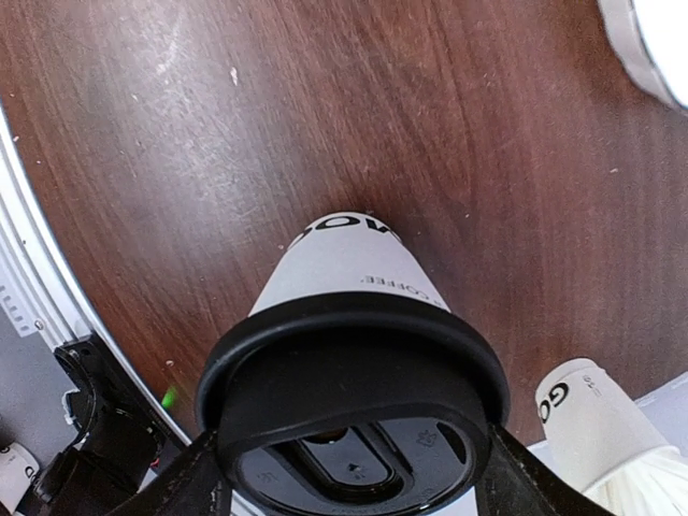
Please compute the straight-line distance between the surface at x=87, y=462 and the surface at x=54, y=406.
1. 168 millimetres
2. 40 millimetres
3. 20 millimetres
4. 82 millimetres
1
What is the Euclidean distance between the surface at x=91, y=406 and the surface at x=162, y=211?
1. 1033 millimetres
2. 2269 millimetres
3. 470 millimetres
4. 214 millimetres
4
Work out how far the surface at x=268, y=102 is from the surface at x=644, y=401.
1. 435 millimetres
2. 226 millimetres
1
Distance of the surface at x=87, y=462 from camera < 400 millimetres?
1. No
2. Yes
2
What's the depth to the surface at x=644, y=401?
1. 275 millimetres
2. 1446 millimetres
3. 831 millimetres
4. 478 millimetres
1
How far is the surface at x=268, y=102 from me, looking through this camera?
1. 879 millimetres
2. 303 millimetres
3. 178 millimetres
4. 516 millimetres
3
